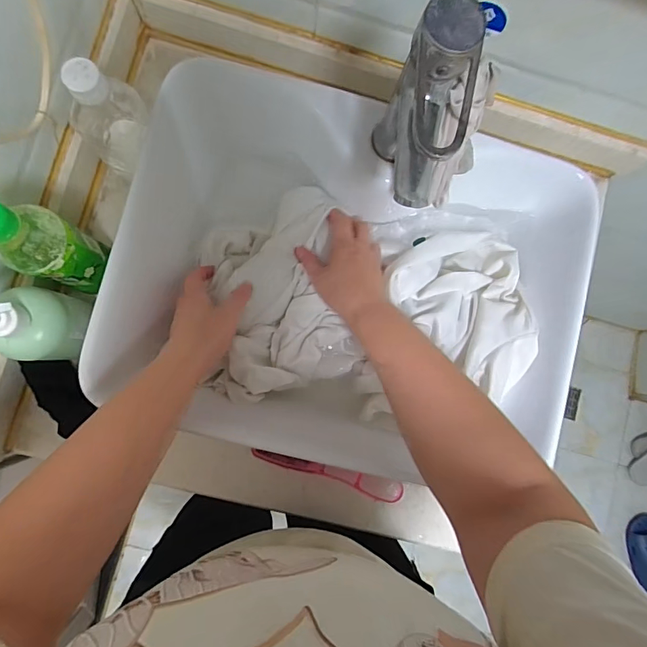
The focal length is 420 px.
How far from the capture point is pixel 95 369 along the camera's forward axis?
40.0 centimetres

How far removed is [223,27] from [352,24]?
16.6 cm

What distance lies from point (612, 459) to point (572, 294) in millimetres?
1179

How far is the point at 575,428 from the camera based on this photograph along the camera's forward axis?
136.8 cm

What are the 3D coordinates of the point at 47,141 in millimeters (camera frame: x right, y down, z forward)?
(-291, -192, 445)

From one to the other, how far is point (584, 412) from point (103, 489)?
1.510 metres

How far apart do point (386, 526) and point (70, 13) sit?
67.4 centimetres

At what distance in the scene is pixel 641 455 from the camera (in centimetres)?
137.6

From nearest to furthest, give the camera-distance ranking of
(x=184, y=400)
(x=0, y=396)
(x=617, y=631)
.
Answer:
(x=617, y=631), (x=184, y=400), (x=0, y=396)

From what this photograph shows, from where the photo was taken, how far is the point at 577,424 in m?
1.366

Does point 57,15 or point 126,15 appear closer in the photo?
point 57,15

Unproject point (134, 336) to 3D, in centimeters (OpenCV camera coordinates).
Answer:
(-18.9, 1.3, 42.2)

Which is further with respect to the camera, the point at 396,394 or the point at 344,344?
the point at 344,344

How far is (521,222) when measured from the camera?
20.35 inches

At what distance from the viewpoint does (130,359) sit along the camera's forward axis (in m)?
0.421

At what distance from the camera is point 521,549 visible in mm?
254

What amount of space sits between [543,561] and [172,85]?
0.500 m

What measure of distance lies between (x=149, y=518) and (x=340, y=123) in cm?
113.0

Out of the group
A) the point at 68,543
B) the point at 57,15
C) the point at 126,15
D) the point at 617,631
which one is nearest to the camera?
the point at 617,631

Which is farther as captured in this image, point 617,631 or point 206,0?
point 206,0

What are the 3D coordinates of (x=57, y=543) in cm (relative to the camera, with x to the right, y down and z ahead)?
(-17.9, 14.8, 28.3)

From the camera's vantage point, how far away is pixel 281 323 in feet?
1.542

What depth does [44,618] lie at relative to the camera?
0.897 feet
